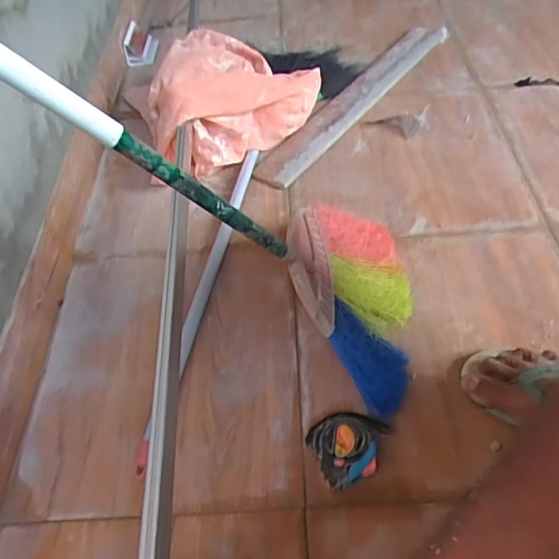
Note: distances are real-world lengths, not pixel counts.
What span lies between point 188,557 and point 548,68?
115.9cm

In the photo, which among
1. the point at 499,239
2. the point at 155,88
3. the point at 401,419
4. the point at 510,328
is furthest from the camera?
the point at 155,88

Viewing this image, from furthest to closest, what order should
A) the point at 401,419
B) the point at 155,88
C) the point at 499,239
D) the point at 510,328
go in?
the point at 155,88 → the point at 499,239 → the point at 510,328 → the point at 401,419

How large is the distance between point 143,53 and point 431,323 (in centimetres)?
100.1

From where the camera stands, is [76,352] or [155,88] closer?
[76,352]

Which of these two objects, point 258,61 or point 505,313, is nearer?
point 505,313

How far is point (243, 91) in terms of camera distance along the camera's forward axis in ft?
3.050

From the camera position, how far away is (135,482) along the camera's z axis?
2.020 feet

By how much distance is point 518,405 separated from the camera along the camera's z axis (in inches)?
24.18

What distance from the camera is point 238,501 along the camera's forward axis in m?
0.595

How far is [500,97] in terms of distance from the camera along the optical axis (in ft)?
3.424

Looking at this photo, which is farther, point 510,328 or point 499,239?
point 499,239

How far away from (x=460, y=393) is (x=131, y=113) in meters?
0.891

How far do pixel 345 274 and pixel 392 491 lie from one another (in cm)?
27.4

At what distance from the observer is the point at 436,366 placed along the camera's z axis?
26.98 inches

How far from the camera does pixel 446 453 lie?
0.614m

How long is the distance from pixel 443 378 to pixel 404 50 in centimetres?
78.3

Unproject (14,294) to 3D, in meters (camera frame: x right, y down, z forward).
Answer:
(-0.339, 0.019, 0.694)

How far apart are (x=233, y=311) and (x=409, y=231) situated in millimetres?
294

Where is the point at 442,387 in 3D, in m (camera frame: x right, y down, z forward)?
(0.201, 0.133, 0.669)

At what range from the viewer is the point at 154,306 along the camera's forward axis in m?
0.778

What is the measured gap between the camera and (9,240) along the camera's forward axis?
0.693 m

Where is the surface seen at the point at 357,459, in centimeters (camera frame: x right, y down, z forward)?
(8.3, 19.2, 57.9)
